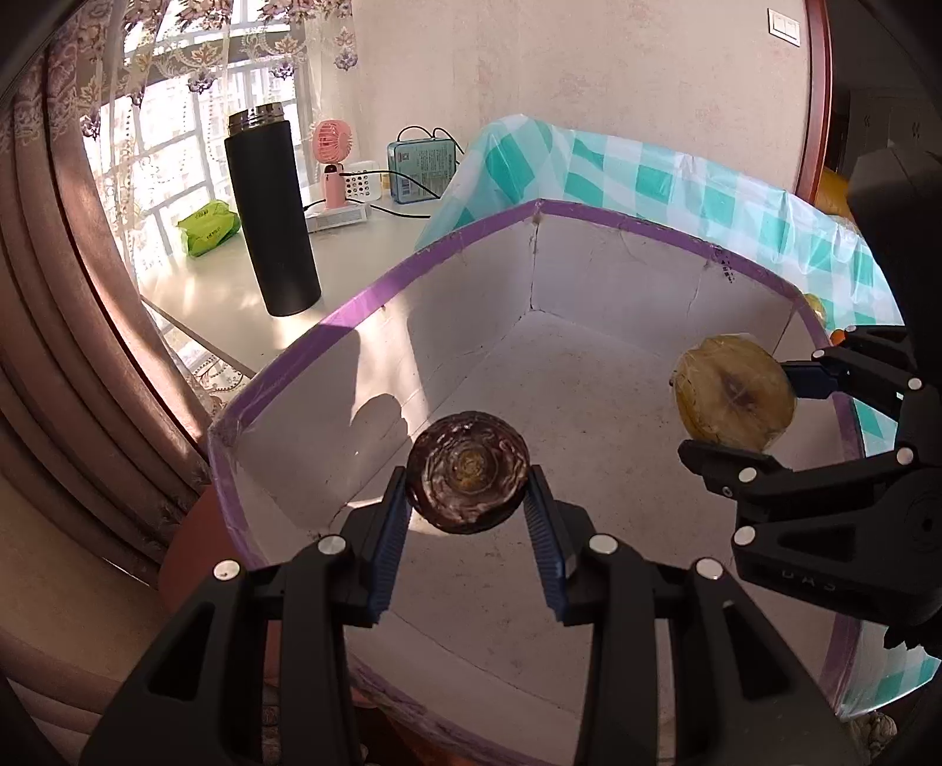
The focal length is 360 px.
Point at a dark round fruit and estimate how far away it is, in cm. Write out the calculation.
Location: (469, 464)
Endpoints: (406, 472), (527, 472)
Size in the image = 527 - 406 = 121 px
True size ≈ 3.7 cm
Distance = focal length · true size / size in the image = 360 · 3.7 / 121 = 11.0 cm
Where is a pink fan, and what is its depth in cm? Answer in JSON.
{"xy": [331, 139], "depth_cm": 50.6}
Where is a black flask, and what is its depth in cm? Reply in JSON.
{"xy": [259, 150], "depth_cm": 22.7}
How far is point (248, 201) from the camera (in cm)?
25.4
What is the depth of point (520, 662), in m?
0.148
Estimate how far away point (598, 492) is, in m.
0.218
